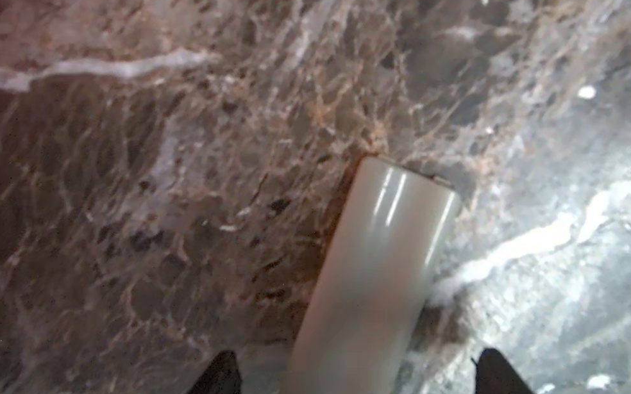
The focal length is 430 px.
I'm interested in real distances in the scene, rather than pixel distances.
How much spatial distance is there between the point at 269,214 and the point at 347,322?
28 millimetres

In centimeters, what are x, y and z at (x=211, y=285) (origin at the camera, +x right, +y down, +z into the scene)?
(-2.4, 1.8, 10.9)

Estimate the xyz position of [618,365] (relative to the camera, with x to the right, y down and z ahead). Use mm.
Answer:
(74, 38, 105)

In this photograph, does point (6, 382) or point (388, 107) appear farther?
point (6, 382)

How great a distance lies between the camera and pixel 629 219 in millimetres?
94

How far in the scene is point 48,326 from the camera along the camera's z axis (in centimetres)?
11.7

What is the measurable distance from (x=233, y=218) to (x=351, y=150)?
0.102 ft

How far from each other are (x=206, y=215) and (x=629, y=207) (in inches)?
3.80

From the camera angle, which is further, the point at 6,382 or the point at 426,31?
the point at 6,382

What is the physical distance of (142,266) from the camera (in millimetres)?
110

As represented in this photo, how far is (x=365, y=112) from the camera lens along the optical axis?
93 millimetres

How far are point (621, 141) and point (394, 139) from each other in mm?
50

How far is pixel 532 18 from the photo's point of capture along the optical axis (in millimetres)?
83

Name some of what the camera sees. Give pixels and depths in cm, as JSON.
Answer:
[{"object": "grey cover plate", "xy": [378, 275], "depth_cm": 9.6}]

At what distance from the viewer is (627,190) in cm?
9.2

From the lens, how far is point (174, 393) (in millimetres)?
119

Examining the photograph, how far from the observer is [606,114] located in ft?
0.29
